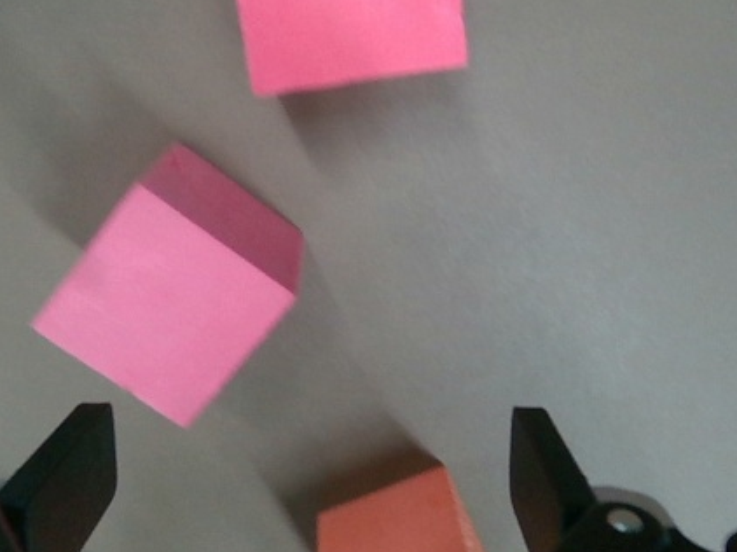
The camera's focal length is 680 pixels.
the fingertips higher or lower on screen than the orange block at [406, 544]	Higher.
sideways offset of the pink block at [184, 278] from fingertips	Left by 0.042 m.
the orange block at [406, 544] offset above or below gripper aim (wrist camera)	Down by 0.087 m.
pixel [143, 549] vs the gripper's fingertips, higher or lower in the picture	Lower.
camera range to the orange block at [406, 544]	0.267 m.
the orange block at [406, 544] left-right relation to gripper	Right.
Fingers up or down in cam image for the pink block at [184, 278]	Up.
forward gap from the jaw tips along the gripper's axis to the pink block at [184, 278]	0.044 m.
